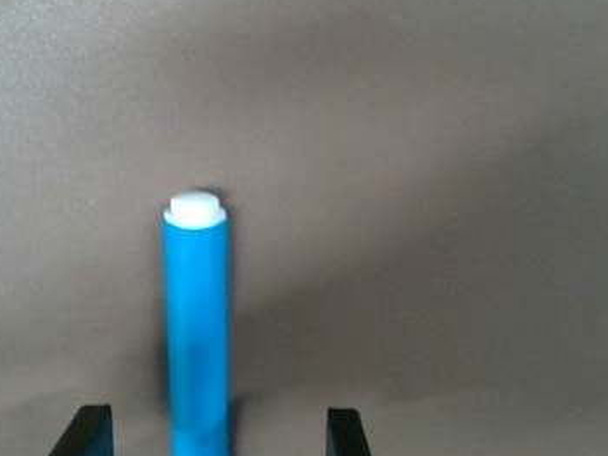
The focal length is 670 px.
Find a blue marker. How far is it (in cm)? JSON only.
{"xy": [197, 356], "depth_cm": 17.2}
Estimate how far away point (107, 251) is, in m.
0.175
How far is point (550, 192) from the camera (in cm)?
17.5
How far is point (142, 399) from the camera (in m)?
0.187
